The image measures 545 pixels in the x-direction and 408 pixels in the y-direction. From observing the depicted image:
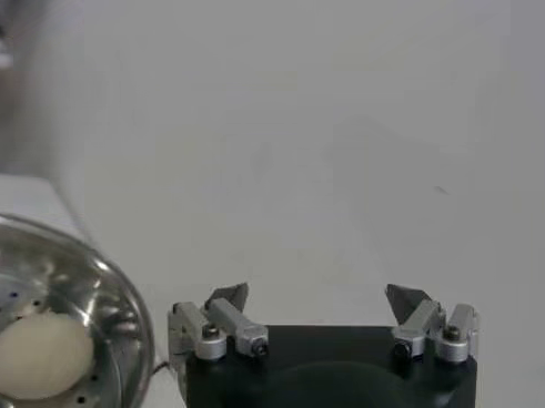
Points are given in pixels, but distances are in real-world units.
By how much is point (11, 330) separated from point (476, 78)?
0.467m

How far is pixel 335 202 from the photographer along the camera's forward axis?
0.426 m

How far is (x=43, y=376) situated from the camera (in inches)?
12.14

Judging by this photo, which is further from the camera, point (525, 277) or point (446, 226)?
point (446, 226)

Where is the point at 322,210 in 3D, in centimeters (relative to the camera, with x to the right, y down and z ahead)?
(6.0, 0.7, 43.8)

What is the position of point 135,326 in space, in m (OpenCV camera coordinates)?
(-0.126, 0.113, 0.348)

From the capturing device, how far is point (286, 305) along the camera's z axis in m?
0.469

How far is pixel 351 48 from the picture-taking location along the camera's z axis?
0.415 meters

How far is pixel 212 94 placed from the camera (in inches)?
22.12

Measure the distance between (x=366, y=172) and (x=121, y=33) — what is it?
53.8 centimetres

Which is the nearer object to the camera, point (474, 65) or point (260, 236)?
point (474, 65)

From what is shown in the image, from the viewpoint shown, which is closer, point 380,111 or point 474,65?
point 474,65

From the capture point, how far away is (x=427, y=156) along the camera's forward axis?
1.176ft

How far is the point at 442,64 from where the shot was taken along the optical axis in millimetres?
351

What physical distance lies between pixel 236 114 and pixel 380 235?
0.893 ft

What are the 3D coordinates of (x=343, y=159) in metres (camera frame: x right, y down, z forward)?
(0.082, -0.052, 0.421)

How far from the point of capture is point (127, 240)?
2.191 feet

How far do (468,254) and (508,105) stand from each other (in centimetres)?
14.0

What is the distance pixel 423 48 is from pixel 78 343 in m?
0.427

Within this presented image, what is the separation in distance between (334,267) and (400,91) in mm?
208

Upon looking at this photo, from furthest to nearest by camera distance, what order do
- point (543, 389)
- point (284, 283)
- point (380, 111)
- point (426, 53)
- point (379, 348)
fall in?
point (284, 283) > point (380, 111) > point (426, 53) > point (543, 389) > point (379, 348)

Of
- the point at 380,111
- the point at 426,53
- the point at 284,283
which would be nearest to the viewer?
the point at 426,53

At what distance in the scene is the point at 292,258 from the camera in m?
0.467
